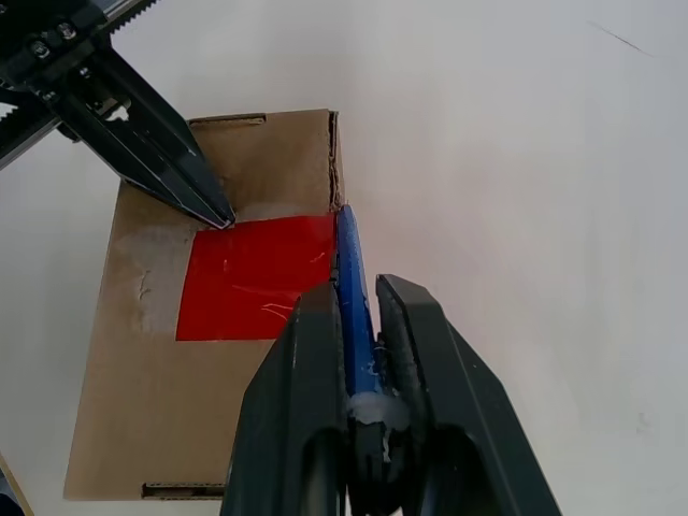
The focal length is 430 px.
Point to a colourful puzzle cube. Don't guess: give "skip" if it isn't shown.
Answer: skip
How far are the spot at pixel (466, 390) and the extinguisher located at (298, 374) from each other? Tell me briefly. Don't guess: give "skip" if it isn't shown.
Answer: skip
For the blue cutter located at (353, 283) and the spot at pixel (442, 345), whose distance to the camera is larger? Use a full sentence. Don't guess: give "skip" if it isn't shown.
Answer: Of the blue cutter located at (353, 283) and the spot at pixel (442, 345), the camera is farther from the blue cutter located at (353, 283).
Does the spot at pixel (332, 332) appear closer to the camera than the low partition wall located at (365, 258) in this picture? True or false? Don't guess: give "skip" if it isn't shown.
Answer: skip
